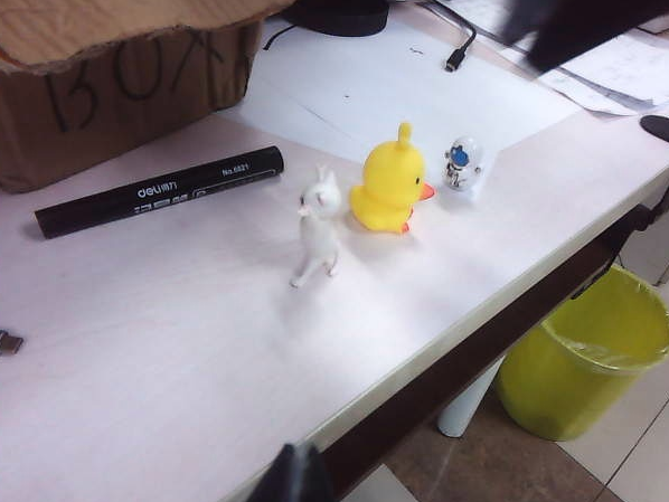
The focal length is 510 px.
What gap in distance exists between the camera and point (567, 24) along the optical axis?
192 mm

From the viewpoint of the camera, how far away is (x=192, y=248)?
0.28 metres

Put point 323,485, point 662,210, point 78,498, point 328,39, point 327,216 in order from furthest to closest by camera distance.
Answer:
point 328,39 → point 662,210 → point 327,216 → point 78,498 → point 323,485

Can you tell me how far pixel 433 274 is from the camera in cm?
27.4

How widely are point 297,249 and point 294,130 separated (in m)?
0.13

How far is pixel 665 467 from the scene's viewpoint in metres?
1.02

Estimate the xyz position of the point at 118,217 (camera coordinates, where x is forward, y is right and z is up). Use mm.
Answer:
(284, -118, 18)

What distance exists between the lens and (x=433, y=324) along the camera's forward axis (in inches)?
9.77

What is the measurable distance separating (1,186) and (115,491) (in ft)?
0.64

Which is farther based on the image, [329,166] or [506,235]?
[329,166]

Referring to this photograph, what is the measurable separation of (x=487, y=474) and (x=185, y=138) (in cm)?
91.4

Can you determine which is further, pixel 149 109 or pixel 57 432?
pixel 149 109

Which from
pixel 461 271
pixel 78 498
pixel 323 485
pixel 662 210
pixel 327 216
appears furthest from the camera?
pixel 662 210

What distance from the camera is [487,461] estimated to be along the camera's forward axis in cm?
101.0

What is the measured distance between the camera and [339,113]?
1.311 feet

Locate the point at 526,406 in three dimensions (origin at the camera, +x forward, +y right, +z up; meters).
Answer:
(1.023, 0.392, -0.318)

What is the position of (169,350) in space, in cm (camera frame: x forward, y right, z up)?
(22.6, -7.3, -4.4)

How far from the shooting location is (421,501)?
0.95 meters

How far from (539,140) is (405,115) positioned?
10.6 centimetres

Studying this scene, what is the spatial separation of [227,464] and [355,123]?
27.2 centimetres

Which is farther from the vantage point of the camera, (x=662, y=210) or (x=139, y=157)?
(x=662, y=210)

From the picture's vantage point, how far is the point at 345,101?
415 mm

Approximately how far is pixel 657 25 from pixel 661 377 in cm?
91.3
